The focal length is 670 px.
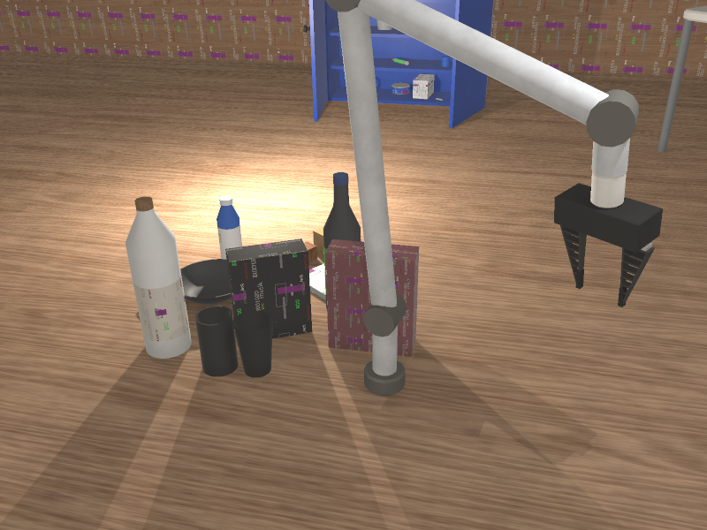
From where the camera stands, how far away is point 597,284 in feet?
4.97

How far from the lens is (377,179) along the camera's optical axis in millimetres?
1019

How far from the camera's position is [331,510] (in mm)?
962

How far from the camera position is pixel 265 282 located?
50.39 inches

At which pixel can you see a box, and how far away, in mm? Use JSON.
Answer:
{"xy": [272, 283], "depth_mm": 1286}

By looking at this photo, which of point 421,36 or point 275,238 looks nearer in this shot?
point 421,36

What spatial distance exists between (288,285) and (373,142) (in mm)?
407

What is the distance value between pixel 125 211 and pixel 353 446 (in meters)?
1.16

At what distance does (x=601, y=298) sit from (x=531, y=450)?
530 mm

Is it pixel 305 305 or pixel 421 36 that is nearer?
pixel 421 36

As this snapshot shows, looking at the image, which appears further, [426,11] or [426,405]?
[426,405]

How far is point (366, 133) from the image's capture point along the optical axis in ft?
3.23

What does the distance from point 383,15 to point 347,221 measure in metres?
0.50

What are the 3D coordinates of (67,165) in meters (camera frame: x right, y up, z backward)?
(-0.966, 0.336, -2.268)

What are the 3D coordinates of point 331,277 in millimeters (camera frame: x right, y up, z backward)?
(-40, -24, -1238)

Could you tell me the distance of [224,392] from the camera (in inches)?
47.14

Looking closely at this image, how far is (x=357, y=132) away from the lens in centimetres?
98.9

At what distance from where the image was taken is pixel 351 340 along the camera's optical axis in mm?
1295

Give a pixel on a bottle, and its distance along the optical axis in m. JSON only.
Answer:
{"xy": [228, 226], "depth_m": 1.563}

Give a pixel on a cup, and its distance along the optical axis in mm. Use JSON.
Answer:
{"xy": [254, 341], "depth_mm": 1186}
